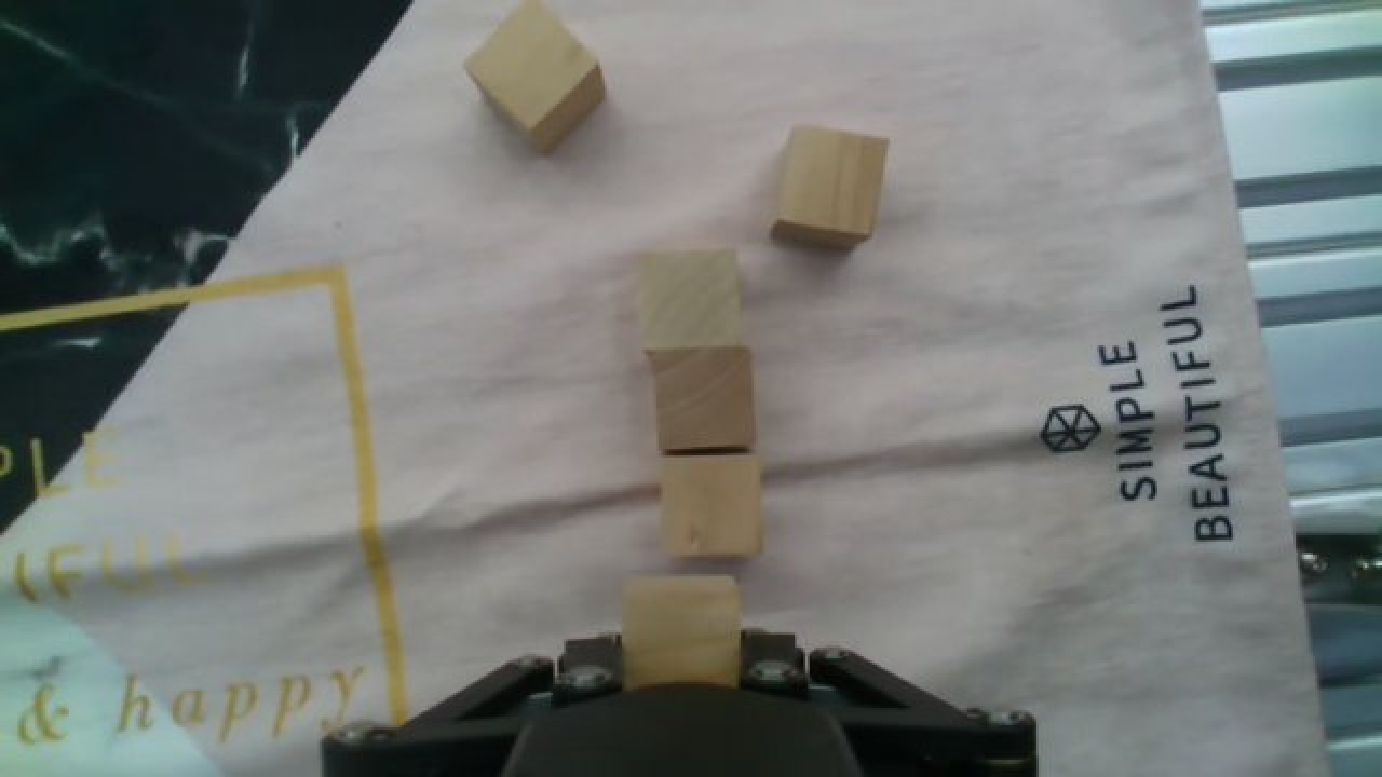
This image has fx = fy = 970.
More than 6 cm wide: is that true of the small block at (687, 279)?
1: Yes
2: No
2
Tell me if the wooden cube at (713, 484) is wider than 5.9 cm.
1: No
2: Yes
1
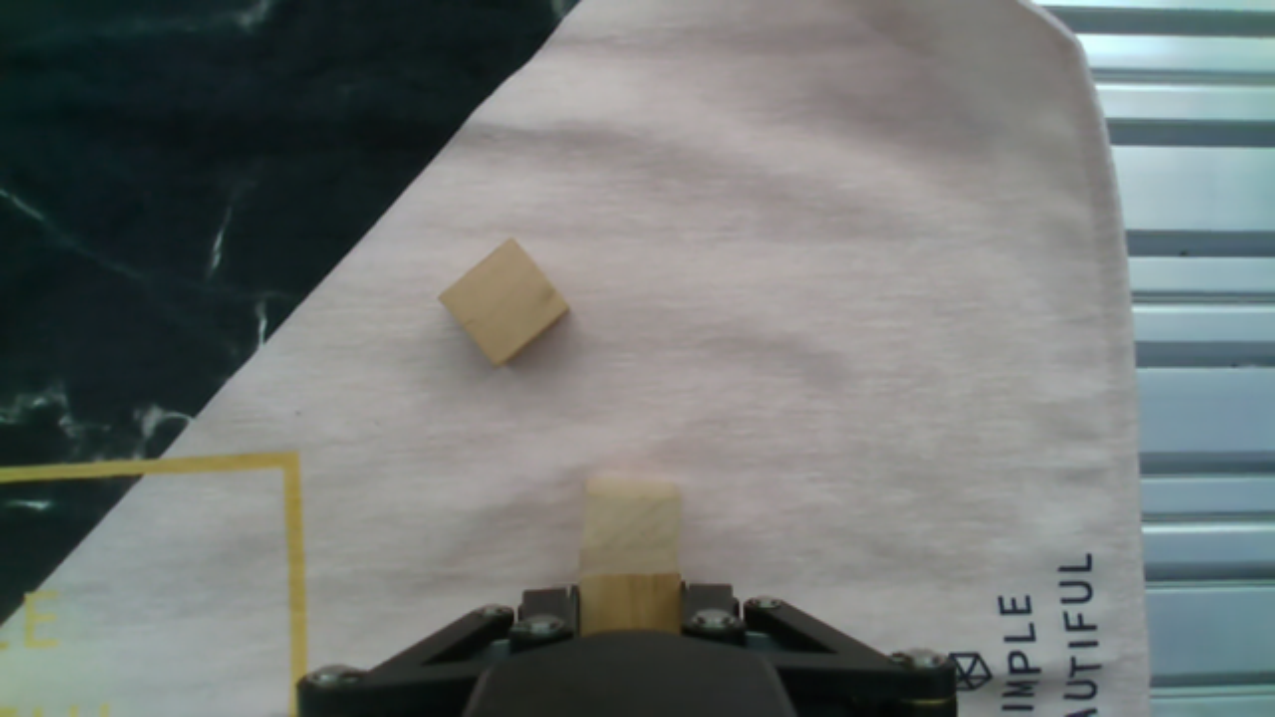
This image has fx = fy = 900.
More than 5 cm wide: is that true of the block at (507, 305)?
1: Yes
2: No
2
